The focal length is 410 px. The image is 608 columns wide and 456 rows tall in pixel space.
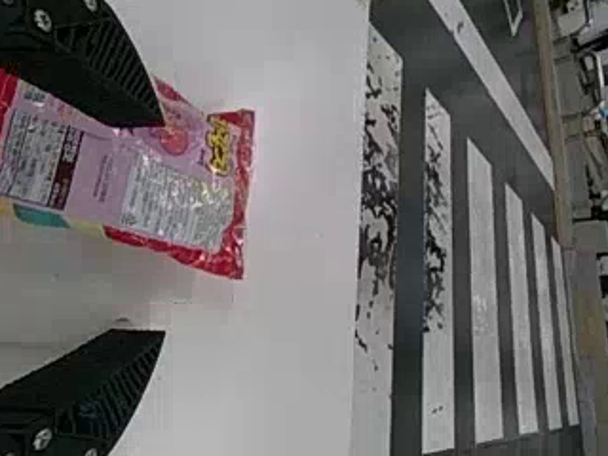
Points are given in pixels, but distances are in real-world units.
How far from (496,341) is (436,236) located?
1.192 m

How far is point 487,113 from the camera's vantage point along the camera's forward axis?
3830 mm

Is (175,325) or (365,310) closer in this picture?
(175,325)

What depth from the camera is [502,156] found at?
399.4 centimetres

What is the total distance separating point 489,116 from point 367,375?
3009 mm

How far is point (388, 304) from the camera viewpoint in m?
2.056

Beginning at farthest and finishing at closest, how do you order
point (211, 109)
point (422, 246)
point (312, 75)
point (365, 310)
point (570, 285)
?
point (570, 285) > point (422, 246) > point (365, 310) > point (312, 75) > point (211, 109)

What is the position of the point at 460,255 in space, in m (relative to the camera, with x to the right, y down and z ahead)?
(1.083, 0.191, 2.840)

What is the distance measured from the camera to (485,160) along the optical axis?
3557 mm

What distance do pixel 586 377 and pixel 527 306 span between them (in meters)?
2.458

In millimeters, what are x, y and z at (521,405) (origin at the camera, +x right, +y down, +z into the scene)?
(1809, 1482, 3397)

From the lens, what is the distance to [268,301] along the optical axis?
0.454 m

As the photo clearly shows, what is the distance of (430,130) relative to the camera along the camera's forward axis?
2.762 meters

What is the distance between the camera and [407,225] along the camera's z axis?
7.627 feet

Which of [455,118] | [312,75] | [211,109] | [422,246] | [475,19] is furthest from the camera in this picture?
[475,19]

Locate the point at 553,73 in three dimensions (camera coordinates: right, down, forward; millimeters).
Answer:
(3835, -2382, 6239)

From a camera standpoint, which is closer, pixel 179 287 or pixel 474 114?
pixel 179 287

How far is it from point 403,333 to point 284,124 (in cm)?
182.4

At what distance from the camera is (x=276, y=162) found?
1.635ft

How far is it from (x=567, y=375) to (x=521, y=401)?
1.896 meters

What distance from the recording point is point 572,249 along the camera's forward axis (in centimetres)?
577.1

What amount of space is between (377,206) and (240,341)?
69.11 inches

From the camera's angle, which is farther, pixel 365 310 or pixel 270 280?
pixel 365 310
